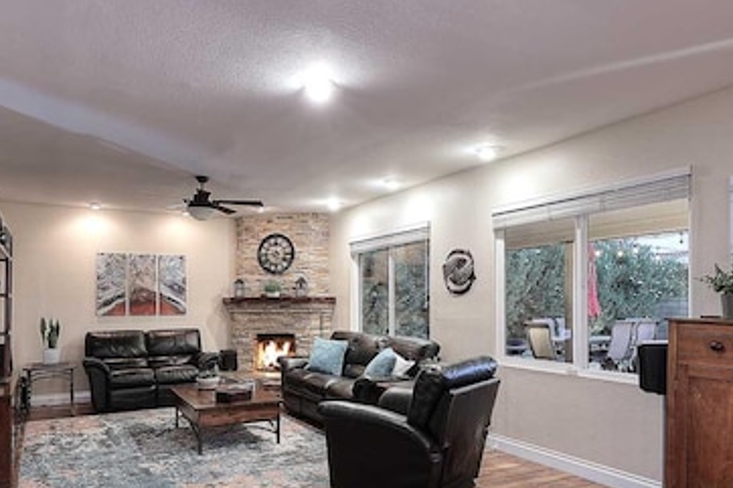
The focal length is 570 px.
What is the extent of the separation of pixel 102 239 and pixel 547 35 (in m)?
6.58

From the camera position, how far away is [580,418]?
4402mm

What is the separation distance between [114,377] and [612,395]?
532cm

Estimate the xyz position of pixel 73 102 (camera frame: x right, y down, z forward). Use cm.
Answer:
(-190, -90, 371)

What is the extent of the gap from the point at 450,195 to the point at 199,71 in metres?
3.28

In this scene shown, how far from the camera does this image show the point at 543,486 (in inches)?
159

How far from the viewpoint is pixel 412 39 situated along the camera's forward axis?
9.82 ft

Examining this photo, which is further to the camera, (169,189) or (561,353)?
(169,189)

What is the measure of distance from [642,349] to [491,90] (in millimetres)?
1881

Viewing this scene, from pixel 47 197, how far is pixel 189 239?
6.52 feet

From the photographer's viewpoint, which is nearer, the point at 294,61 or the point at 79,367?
the point at 294,61

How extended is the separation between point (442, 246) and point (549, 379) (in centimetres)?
188

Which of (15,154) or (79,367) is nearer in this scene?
(15,154)

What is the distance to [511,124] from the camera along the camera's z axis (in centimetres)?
437

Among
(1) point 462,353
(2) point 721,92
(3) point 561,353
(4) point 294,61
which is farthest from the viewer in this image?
(1) point 462,353

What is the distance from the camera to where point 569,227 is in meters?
4.90

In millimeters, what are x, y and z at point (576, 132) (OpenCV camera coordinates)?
(1574, -815, 4614)

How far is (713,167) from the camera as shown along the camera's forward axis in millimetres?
3814

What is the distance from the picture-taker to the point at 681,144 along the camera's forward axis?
13.1 ft

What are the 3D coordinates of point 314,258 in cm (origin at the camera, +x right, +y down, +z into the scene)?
(-78, 24, 841)

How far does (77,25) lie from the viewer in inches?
108

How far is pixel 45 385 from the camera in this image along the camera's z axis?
23.3ft

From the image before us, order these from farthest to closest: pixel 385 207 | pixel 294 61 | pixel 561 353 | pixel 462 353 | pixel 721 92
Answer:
pixel 385 207 → pixel 462 353 → pixel 561 353 → pixel 721 92 → pixel 294 61
